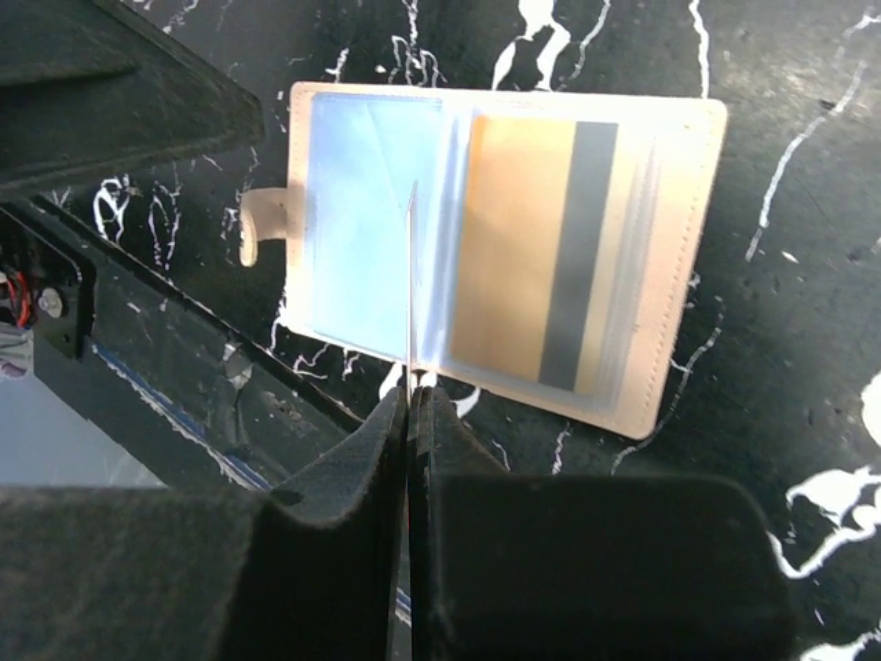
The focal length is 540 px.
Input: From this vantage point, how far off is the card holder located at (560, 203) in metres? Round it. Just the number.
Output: 0.17
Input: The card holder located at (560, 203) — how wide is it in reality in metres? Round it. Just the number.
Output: 0.10
